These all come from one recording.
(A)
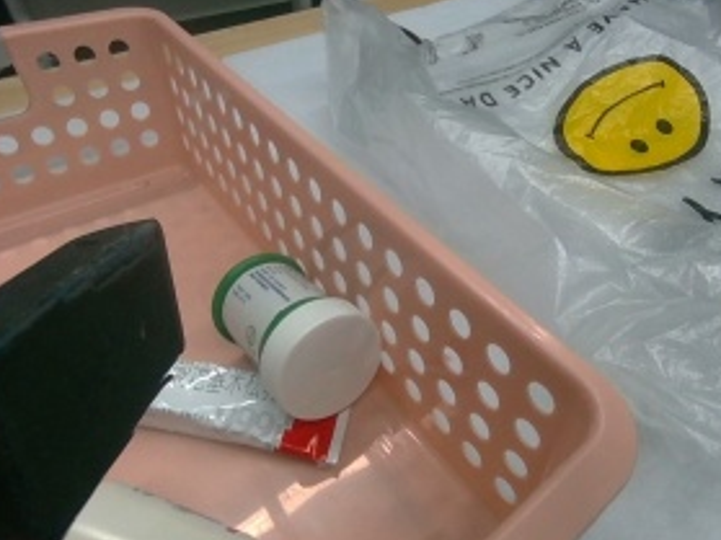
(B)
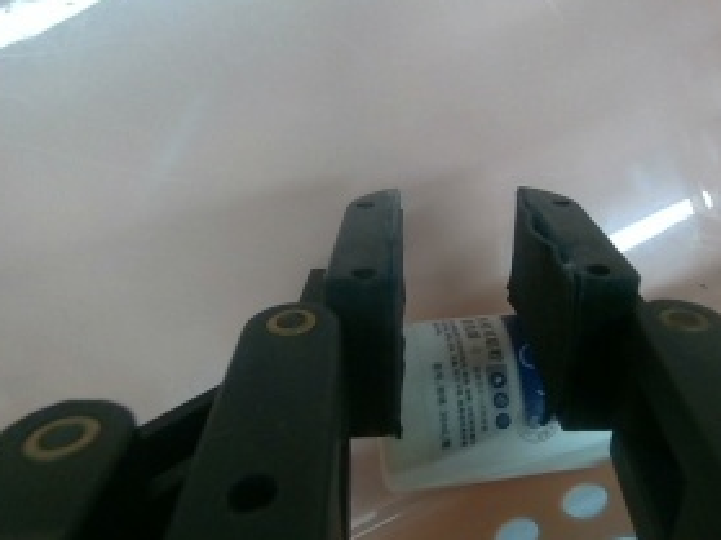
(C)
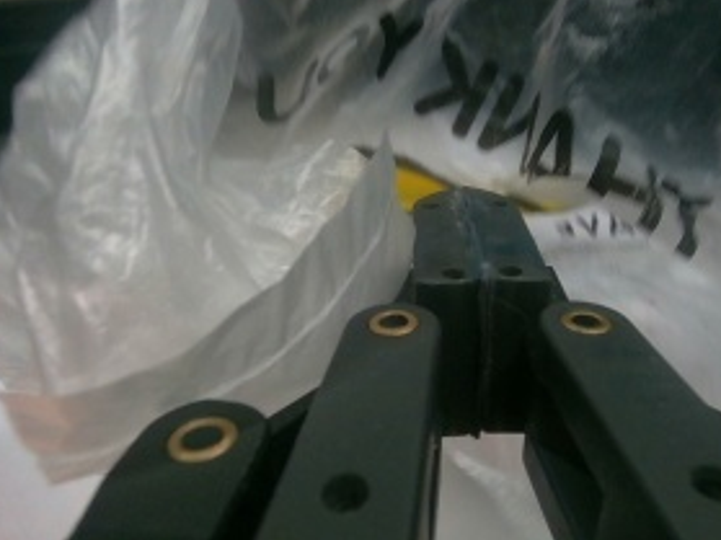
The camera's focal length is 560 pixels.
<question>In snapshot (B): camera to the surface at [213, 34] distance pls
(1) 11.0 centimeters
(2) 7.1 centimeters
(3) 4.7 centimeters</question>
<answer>(1)</answer>
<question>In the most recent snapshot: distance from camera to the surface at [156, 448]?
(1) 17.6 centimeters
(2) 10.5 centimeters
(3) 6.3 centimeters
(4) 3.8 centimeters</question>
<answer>(3)</answer>
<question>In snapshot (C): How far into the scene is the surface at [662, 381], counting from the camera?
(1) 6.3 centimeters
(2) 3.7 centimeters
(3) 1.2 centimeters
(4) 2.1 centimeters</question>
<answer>(1)</answer>
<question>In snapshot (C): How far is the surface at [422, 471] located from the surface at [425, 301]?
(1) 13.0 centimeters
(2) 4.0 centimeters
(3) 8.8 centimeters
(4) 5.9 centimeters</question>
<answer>(2)</answer>
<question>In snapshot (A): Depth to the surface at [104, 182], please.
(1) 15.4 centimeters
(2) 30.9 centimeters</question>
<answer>(2)</answer>
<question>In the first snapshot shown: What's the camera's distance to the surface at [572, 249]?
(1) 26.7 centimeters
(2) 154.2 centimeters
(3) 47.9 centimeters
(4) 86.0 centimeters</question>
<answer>(1)</answer>
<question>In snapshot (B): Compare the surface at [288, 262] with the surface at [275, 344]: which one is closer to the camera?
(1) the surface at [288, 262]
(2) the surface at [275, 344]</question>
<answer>(2)</answer>
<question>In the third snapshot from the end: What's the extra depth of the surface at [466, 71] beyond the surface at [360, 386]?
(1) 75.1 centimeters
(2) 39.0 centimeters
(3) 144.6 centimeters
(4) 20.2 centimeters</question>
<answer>(4)</answer>
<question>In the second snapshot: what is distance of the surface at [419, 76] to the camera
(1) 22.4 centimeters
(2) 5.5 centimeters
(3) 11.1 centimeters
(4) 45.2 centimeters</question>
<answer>(3)</answer>
